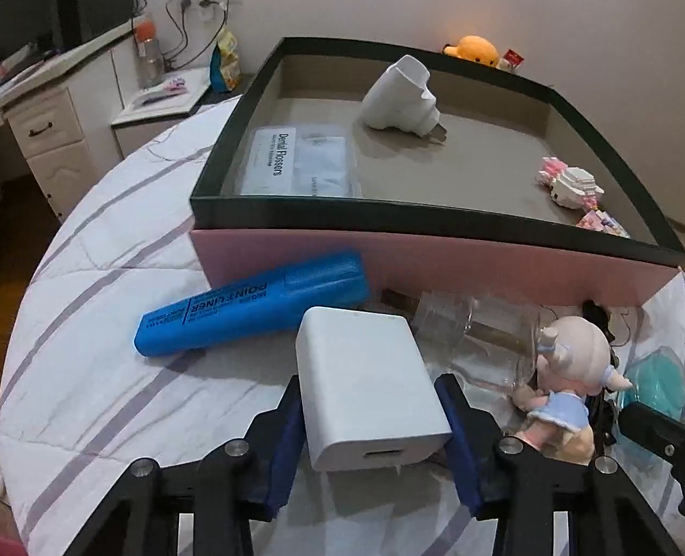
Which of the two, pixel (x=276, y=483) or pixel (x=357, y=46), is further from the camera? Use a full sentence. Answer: From the camera's viewpoint, the farther of pixel (x=276, y=483) and pixel (x=357, y=46) is pixel (x=357, y=46).
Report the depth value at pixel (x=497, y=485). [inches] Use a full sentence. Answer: Pixel (x=497, y=485) is at a depth of 2.4 inches.
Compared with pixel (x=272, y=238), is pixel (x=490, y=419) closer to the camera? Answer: Yep.
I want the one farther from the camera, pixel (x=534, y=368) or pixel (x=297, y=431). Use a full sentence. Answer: Of pixel (x=534, y=368) and pixel (x=297, y=431), the more distant from the viewpoint is pixel (x=534, y=368).
